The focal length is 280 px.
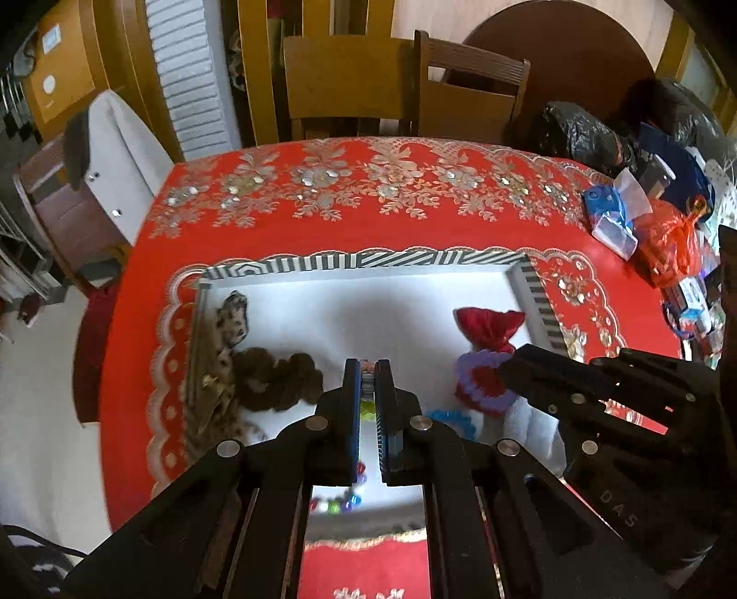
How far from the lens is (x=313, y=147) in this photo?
1.293 feet

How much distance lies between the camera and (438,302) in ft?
0.887

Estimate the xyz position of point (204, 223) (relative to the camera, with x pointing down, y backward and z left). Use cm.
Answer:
(-9.7, -30.6, 20.1)

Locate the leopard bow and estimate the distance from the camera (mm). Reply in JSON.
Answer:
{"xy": [232, 314], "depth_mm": 195}

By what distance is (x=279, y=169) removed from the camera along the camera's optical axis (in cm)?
36.3

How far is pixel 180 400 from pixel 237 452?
20.1cm

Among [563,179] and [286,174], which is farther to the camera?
[563,179]

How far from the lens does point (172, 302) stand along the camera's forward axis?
25.1cm

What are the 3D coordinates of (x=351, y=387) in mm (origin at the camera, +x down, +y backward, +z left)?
(31, -99, 5)

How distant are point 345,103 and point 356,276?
27.18 inches

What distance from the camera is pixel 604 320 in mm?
283

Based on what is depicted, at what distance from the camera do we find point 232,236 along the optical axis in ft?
0.977

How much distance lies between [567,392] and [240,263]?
254 mm

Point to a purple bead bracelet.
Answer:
[478, 385]

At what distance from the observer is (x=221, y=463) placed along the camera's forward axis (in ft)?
0.194

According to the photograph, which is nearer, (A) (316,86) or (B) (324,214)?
(B) (324,214)

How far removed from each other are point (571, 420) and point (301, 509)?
10.3 cm

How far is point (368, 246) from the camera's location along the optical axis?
303mm

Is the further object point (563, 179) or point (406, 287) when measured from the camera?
point (563, 179)
